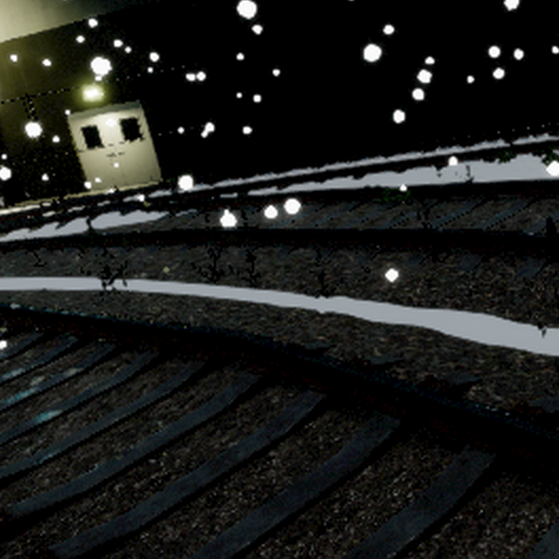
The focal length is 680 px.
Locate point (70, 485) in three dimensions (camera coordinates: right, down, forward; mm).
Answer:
(-1156, 1180, 4496)

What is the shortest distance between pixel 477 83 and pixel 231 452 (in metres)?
13.5

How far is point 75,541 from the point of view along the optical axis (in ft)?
12.6

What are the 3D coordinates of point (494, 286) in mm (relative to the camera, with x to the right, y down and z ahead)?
(1914, 65, 5816)

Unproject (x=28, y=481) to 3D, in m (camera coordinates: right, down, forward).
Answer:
(-1.47, 1.21, 4.79)

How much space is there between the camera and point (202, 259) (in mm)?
9717

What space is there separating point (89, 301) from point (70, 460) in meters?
4.32

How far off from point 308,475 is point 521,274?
302 cm

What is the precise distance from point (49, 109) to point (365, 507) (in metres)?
21.7

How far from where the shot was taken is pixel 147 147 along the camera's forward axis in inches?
846

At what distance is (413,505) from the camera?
3.26 metres

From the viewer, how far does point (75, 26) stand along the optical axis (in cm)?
2110

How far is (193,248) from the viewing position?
10.3 meters

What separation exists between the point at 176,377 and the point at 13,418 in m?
1.29

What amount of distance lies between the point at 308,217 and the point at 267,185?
3334 millimetres

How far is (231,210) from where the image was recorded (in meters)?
12.8

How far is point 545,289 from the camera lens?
542 cm

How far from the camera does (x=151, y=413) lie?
527 centimetres
